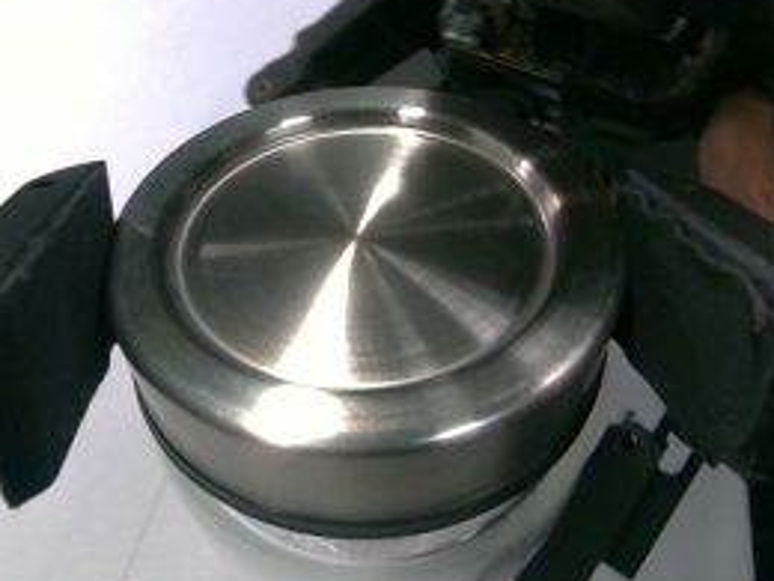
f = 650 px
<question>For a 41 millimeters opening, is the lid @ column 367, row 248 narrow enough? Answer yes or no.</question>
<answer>No</answer>
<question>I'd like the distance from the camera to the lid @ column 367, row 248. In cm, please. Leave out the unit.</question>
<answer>9.1</answer>
